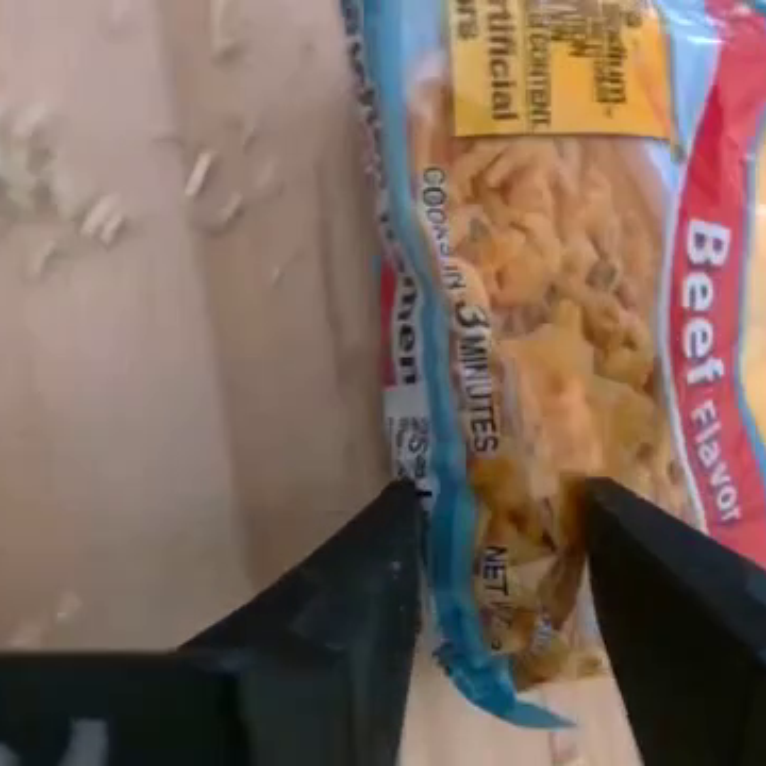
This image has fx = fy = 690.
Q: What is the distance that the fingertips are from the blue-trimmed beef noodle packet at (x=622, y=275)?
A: Estimated at 3.9 centimeters.
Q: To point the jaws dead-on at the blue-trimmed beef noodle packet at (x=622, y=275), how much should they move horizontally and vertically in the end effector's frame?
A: Shift 1.6 centimeters to the right and 3.5 centimeters up.
